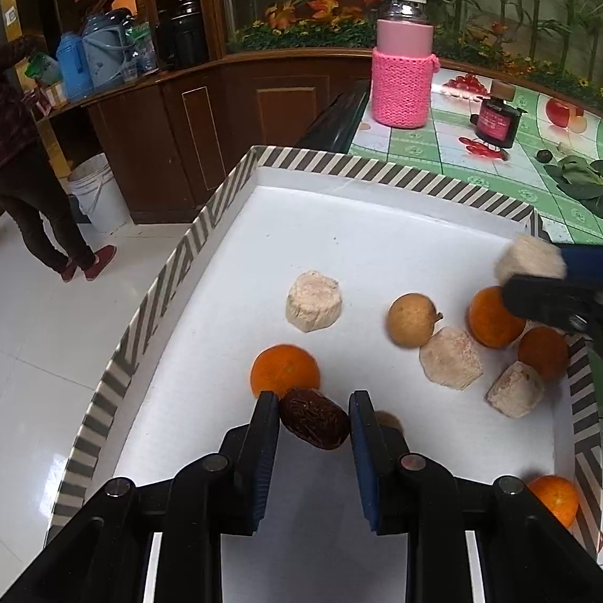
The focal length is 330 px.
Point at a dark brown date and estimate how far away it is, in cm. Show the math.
Position in the image: (313, 418)
Edge pixels: (284, 396), (344, 441)
Size in the image = √((344 - 284)² + (441 - 396)²) = 75 px
Physical size ≈ 2.8 cm
Depth = focal length · physical size / size in the image = 330 · 2.8 / 75 = 12.3 cm
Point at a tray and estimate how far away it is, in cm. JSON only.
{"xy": [201, 223], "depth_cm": 17.0}
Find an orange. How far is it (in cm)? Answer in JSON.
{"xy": [283, 369], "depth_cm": 13.3}
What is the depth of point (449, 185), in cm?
20.8
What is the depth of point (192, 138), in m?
1.14
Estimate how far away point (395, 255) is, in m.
0.20
